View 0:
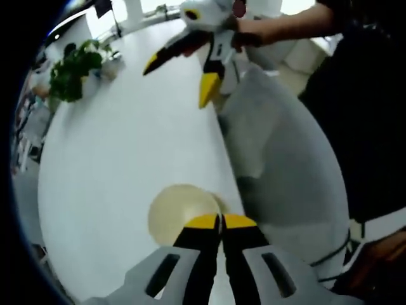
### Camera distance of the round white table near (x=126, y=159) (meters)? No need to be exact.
approx. 0.29m

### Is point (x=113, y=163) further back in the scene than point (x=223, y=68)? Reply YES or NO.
YES

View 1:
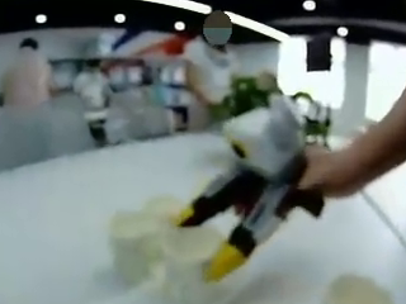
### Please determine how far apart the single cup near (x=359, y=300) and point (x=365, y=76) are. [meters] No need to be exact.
approx. 5.66m

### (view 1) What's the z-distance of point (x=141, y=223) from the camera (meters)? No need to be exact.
approx. 0.34m

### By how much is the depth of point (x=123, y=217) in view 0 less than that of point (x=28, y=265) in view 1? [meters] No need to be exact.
0.10m

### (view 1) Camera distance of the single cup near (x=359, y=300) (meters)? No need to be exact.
approx. 0.18m

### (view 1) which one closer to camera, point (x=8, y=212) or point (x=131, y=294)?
point (x=131, y=294)

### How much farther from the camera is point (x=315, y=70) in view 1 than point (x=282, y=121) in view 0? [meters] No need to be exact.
1.94m

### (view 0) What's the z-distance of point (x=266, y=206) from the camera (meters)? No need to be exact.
approx. 0.24m

